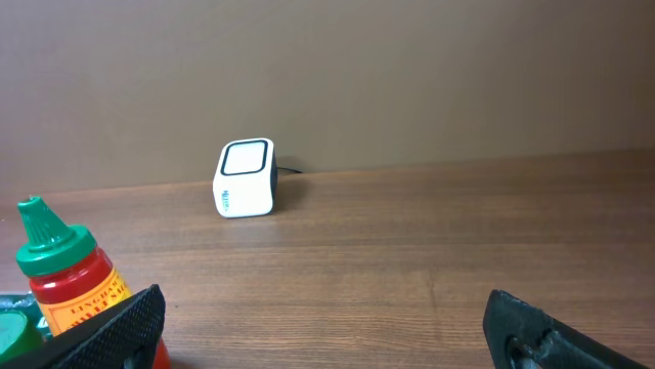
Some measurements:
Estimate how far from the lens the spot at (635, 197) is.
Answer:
44.4 cm, roughly.
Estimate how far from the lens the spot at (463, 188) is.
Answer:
51.8 cm, roughly.
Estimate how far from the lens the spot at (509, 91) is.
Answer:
54.7 cm, roughly.
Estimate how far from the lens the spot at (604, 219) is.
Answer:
40.7 cm, roughly.
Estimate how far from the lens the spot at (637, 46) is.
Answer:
50.2 cm, roughly.
